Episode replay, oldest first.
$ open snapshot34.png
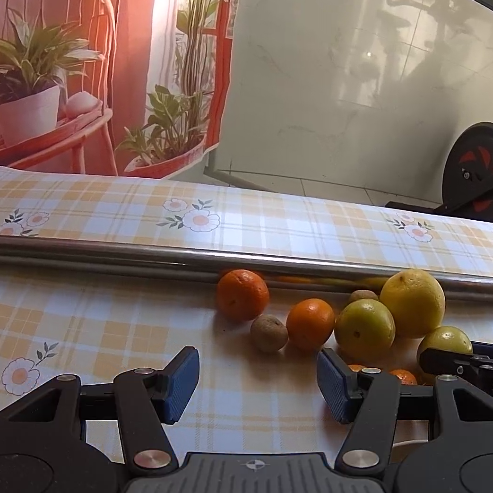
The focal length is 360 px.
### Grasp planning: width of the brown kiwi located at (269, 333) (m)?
Probably around 0.027 m.

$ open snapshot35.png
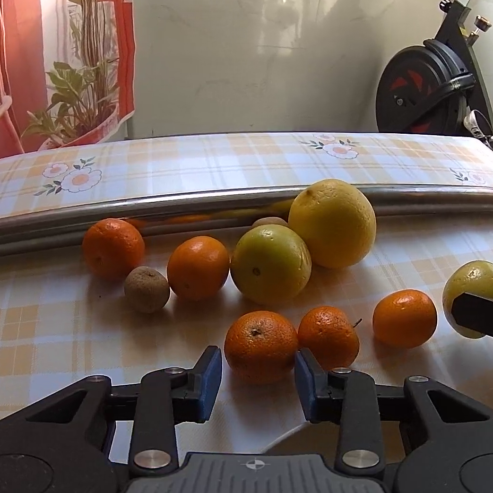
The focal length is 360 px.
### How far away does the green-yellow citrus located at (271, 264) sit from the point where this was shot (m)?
It's about 0.188 m away.

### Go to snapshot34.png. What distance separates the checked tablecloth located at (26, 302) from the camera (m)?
I'd estimate 0.246 m.

